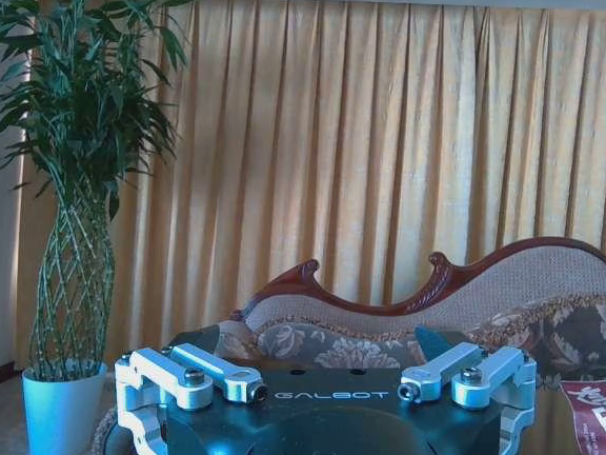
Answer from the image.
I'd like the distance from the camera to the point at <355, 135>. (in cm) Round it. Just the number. 240
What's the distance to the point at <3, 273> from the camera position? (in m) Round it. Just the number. 2.39
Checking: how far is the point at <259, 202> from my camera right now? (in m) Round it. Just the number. 2.45
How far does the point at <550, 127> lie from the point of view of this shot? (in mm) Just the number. 2373
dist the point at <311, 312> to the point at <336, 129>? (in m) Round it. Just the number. 1.14
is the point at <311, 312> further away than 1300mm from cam Yes.
